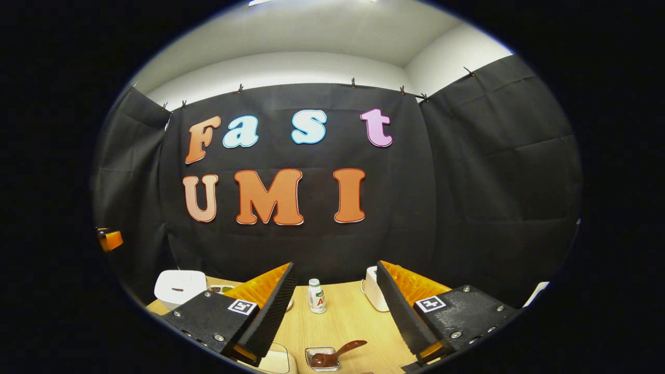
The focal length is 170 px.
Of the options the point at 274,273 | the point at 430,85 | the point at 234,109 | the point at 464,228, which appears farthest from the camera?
the point at 430,85

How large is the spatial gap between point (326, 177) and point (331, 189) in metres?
0.08

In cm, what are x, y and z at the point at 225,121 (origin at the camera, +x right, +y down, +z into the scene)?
(-69.1, -49.5, 79.0)

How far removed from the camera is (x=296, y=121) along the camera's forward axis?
2.761 feet

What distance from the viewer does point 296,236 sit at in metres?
0.81

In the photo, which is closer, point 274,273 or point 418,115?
point 274,273

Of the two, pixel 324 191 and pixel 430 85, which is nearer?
pixel 324 191

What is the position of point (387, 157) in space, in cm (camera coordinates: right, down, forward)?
(30.1, -22.0, 89.9)

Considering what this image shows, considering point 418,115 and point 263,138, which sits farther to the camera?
point 418,115

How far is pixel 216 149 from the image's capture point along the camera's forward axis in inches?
30.53

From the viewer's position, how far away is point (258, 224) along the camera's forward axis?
791mm

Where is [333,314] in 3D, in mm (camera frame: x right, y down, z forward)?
(-6, 551, 481)

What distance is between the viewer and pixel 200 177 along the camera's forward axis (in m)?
0.75

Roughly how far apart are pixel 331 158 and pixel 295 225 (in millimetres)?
438

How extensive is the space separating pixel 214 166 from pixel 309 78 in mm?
984

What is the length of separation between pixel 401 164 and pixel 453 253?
67.5cm

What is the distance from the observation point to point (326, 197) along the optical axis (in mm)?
843

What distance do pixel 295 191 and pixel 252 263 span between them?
539 millimetres

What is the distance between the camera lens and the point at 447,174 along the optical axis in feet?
2.70

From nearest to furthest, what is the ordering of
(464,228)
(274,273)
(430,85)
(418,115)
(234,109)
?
(274,273) < (464,228) < (234,109) < (418,115) < (430,85)

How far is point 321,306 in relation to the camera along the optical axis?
1.584ft

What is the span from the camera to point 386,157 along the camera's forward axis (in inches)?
35.37

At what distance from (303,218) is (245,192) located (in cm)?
34.5
